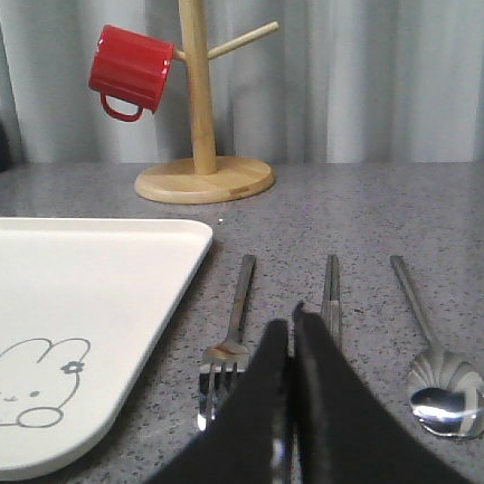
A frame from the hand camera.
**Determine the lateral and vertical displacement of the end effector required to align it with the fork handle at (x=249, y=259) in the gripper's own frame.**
Left by 3.1 cm, down by 11.0 cm.

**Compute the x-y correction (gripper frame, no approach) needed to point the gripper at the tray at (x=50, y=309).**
Left by 15.2 cm, down by 11.2 cm.

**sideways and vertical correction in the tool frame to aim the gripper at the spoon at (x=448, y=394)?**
Right by 7.2 cm, down by 9.9 cm.

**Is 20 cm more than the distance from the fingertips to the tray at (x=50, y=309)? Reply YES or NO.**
NO.

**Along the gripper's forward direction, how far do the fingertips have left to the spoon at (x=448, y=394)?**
About 11.1 cm.

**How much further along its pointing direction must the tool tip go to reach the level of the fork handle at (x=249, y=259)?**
About 27.3 cm.

